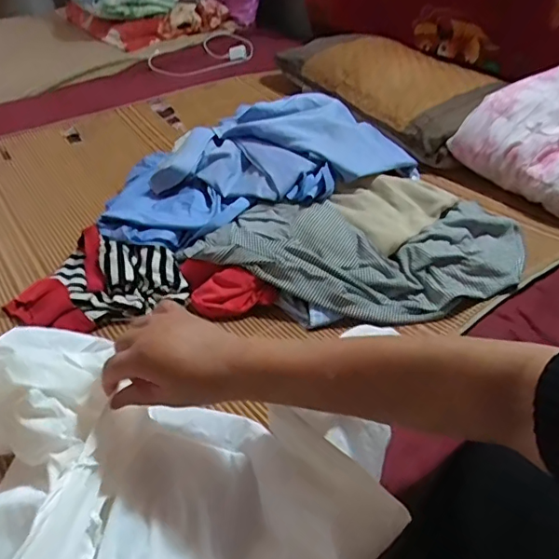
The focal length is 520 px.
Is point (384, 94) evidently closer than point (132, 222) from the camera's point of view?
No

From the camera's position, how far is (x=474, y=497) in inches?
23.16

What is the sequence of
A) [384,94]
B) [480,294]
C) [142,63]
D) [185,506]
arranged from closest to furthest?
[185,506] → [480,294] → [384,94] → [142,63]

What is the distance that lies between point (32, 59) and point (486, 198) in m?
1.713

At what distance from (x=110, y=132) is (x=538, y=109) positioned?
85.2 centimetres

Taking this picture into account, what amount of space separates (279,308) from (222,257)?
103mm

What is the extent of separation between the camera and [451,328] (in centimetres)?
63.5

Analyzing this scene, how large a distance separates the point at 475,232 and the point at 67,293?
0.580 meters

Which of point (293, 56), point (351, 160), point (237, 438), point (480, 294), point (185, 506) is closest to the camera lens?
point (185, 506)

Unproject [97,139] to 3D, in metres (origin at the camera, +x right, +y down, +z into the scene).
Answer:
(-0.392, -0.302, 1.115)

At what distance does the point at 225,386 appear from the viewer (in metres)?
0.439

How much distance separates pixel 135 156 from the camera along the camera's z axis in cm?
107.3

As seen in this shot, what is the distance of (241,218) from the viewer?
76.3cm

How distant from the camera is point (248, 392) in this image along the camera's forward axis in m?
0.435

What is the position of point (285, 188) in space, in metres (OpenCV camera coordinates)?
(0.009, -0.137, 0.783)

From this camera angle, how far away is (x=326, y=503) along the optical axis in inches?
16.79

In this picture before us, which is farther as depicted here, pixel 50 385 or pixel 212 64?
pixel 212 64

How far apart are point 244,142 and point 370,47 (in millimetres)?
550

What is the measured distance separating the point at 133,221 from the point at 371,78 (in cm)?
65.1

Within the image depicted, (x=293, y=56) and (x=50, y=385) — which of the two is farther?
(x=293, y=56)

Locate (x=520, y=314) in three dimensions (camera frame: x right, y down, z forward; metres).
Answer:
(0.301, 0.044, 0.648)

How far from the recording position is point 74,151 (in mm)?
1076

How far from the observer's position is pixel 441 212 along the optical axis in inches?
31.23
